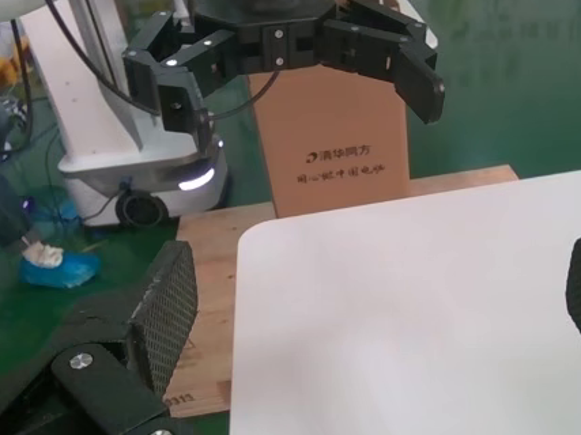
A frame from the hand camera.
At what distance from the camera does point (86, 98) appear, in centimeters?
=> Its depth is about 214.1 cm.
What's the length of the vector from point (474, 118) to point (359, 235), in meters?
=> My estimate is 1.870 m.
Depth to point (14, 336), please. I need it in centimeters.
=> Roughly 211.1 cm.
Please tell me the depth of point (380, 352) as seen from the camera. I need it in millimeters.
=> Depth: 622 mm.
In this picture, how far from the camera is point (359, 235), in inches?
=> It's about 31.4 in away.
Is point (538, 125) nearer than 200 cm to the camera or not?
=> no
